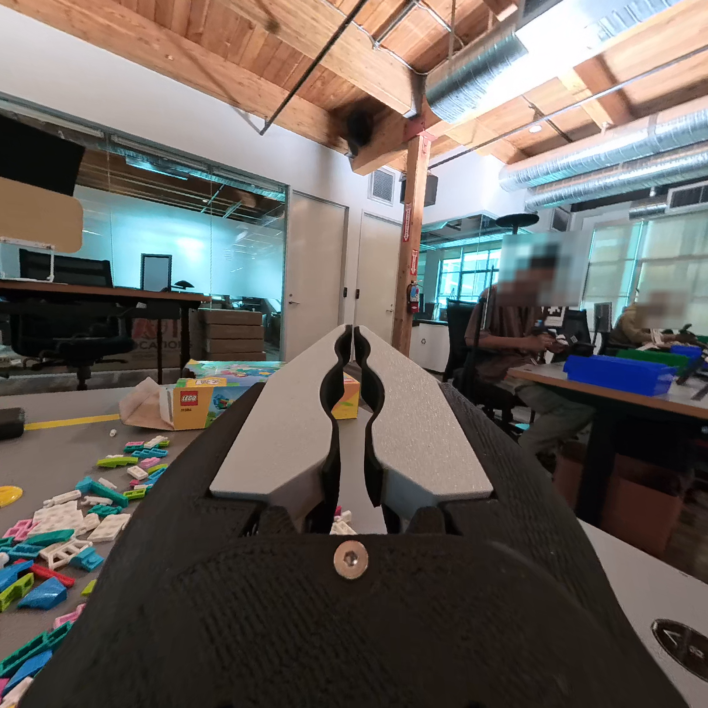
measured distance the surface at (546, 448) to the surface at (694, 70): 4.30 m
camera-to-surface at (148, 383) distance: 0.50 m
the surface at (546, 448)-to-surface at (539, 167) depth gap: 2.26 m
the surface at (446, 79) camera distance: 2.33 m
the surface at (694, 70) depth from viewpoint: 2.98 m
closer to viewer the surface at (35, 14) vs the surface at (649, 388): the surface at (649, 388)
